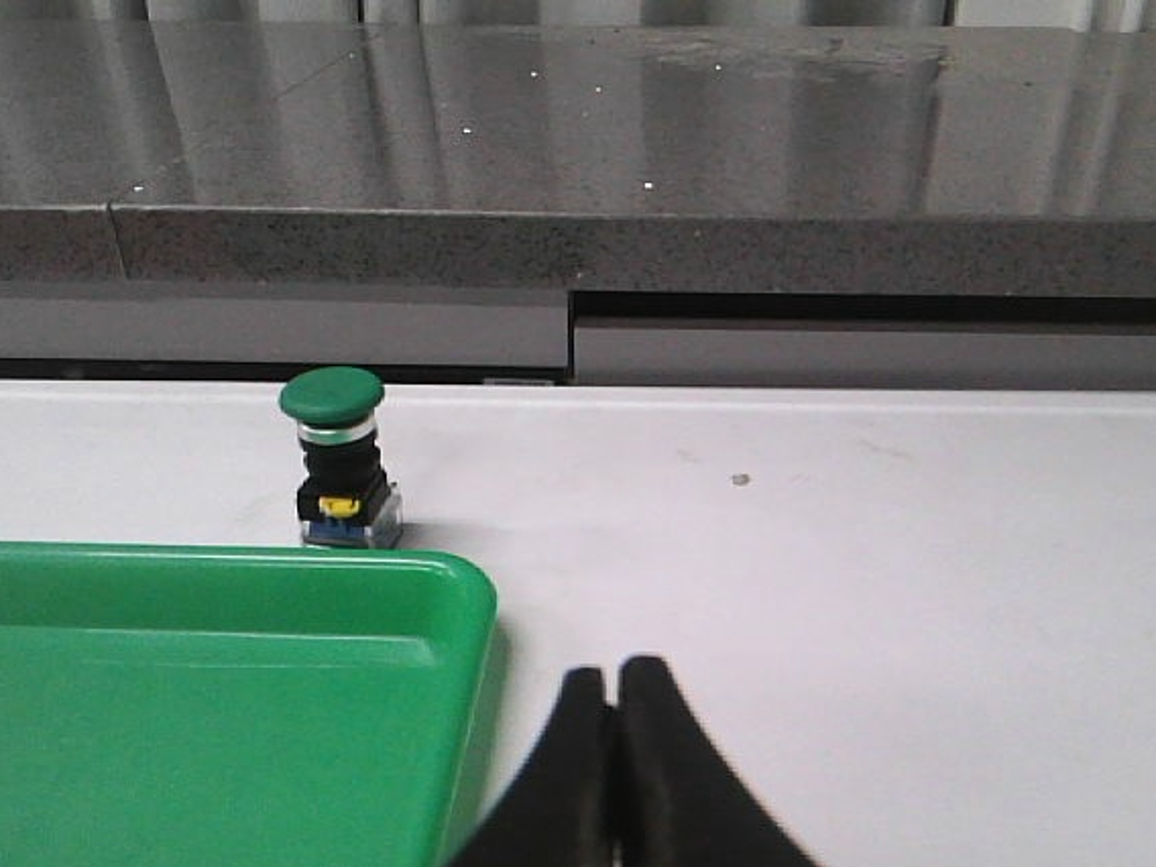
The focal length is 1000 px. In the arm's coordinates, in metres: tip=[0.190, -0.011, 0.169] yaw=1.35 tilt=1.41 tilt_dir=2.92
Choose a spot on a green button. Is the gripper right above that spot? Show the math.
Green button: pixel (336, 460)
Going straight down, the gripper lands: below the picture
Offset right in the picture ≈ -0.105 m
Offset up in the picture ≈ 0.244 m
Picture right, in the arm's axes = (cos(yaw), sin(yaw)) = (cos(1.35), sin(1.35)) = (0.219, 0.976)
Picture up, in the arm's axes = (-sin(yaw), cos(yaw)) = (-0.976, 0.219)
Move = offset right × picture right + offset up × picture up = -0.105 × (0.219, 0.976) + 0.244 × (-0.976, 0.219) = (-0.261, -0.049) m
Target = tip + move = (0.190, -0.011) + (-0.261, -0.049) = (-0.071, -0.060) m
Distance to move = √((-0.261)² + (-0.049)²) = 0.266 m
Lined up (within 0.02 m)? 0.266 ≥ 0.02, so no
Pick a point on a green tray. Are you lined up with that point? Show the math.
Green tray: pixel (206, 754)
Going straight down, the gripper lands: below the picture
Offset right in the picture ≈ -0.132 m
Offset up in the picture ≈ 0.151 m
Picture right, in the arm's axes = (cos(yaw), sin(yaw)) = (cos(1.35), sin(1.35)) = (0.219, 0.976)
Picture up, in the arm's axes = (-sin(yaw), cos(yaw)) = (-0.976, 0.219)
Move = offset right × picture right + offset up × picture up = -0.132 × (0.219, 0.976) + 0.151 × (-0.976, 0.219) = (-0.176, -0.096) m
Target = tip + move = (0.190, -0.011) + (-0.176, -0.096) = (0.014, -0.107) m
Distance to move = √((-0.176)² + (-0.096)²) = 0.200 m
Lined up (within 0.02 m)? 0.200 ≥ 0.02, so no
